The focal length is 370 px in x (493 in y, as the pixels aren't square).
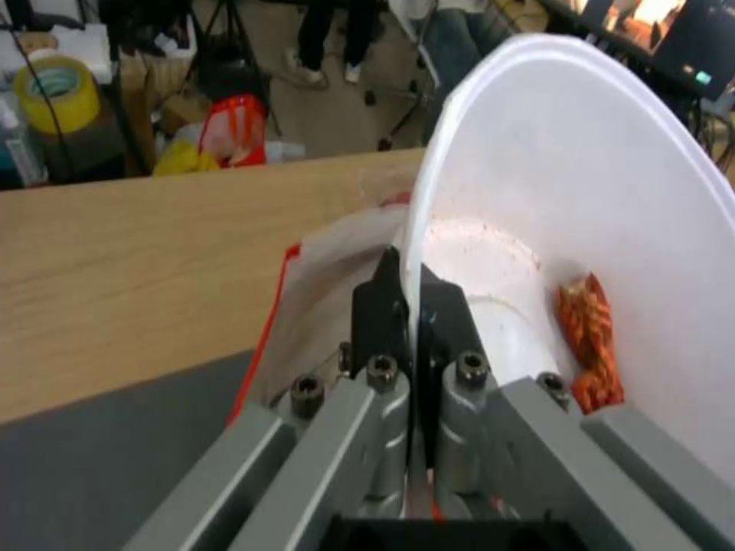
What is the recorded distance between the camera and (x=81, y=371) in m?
0.40

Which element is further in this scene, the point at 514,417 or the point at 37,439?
the point at 37,439

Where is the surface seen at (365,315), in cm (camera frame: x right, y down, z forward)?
(0.0, 0.9, 11.7)

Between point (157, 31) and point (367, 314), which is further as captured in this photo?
point (157, 31)

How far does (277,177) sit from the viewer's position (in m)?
0.62

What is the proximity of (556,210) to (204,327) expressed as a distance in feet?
1.33

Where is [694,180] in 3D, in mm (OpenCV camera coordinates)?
(170, -37, 191)

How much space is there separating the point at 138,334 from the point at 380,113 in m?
1.95

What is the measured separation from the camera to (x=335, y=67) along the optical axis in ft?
7.59

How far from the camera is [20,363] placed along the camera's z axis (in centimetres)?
39.2

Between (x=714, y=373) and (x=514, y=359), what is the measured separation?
0.10 metres

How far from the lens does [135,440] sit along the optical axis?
1.249 ft

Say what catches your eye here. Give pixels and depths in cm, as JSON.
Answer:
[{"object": "scraps", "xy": [589, 345], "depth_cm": 21.9}]

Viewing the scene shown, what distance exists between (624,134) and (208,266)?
475 millimetres

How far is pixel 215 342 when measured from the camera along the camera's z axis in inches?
18.05

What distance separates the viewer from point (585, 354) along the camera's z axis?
22.0cm

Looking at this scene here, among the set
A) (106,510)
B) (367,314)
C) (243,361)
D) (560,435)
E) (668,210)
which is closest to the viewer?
(560,435)

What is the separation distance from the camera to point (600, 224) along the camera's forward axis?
22.0cm
